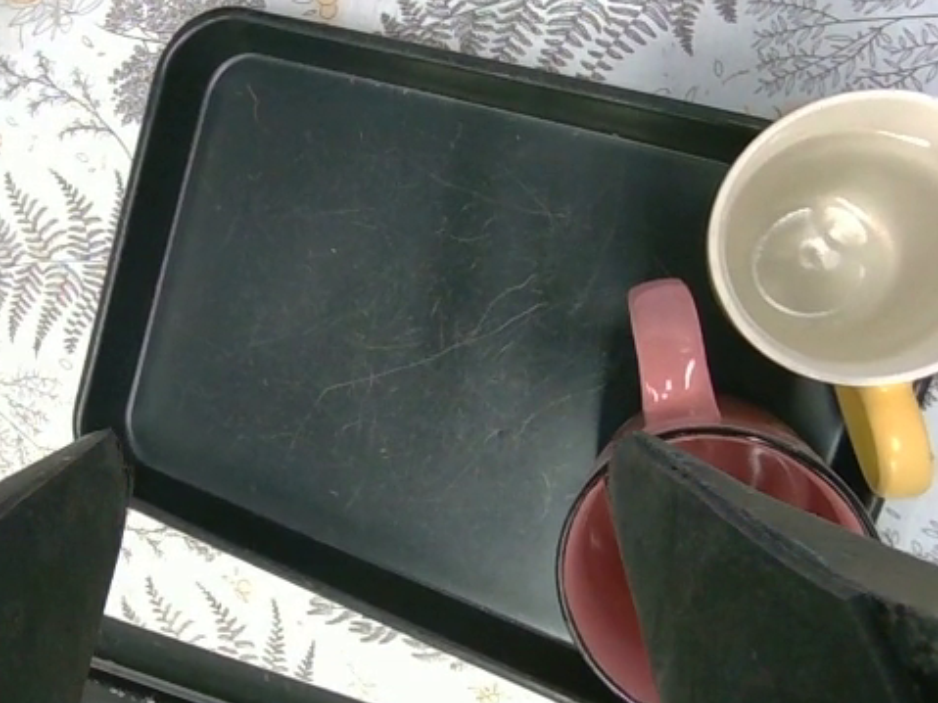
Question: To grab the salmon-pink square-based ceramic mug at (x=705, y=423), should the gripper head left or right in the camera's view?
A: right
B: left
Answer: A

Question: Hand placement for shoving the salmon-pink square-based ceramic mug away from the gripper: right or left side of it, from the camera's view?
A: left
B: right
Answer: A

